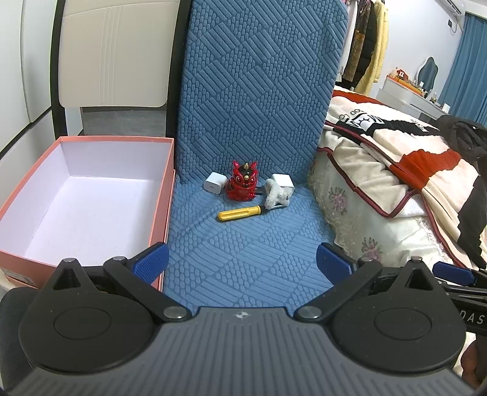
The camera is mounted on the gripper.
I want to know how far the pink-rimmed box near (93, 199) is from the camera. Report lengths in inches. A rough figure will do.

approximately 17 in

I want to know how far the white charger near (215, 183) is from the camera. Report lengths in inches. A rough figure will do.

approximately 21 in

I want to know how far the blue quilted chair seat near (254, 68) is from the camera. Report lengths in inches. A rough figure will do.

approximately 17 in

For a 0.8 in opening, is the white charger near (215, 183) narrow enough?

nope

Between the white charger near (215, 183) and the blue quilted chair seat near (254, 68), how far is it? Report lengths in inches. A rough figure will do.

approximately 11 in

